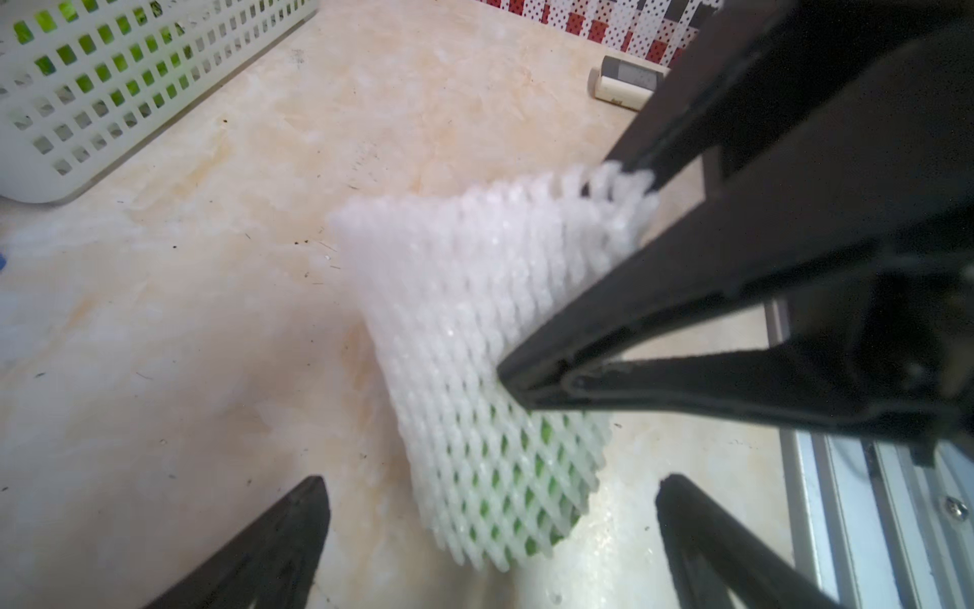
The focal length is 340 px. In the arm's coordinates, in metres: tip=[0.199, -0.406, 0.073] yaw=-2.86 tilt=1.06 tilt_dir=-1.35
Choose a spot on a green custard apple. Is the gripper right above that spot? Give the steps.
Green custard apple: at (522, 475)
Going straight down, the gripper lands at: (492, 494)
Offset right in the picture ≈ 0.007 m
Offset up in the picture ≈ 0.004 m
Picture right, in the arm's axes = (cos(yaw), sin(yaw)) = (cos(-2.86), sin(-2.86)) = (-0.961, -0.278)
Picture up, in the arm's axes = (-sin(yaw), cos(yaw)) = (0.278, -0.961)
Move = offset right × picture right + offset up × picture up = 0.007 × (-0.961, -0.278) + 0.004 × (0.278, -0.961) = (-0.006, -0.006) m
New position = tip + move = (0.199, -0.406) + (-0.006, -0.006) = (0.193, -0.412) m
Distance to move = √((-0.006)² + (-0.006)²) = 0.008 m
Lined up (within 0.02 m)? 0.008 < 0.02, so yes
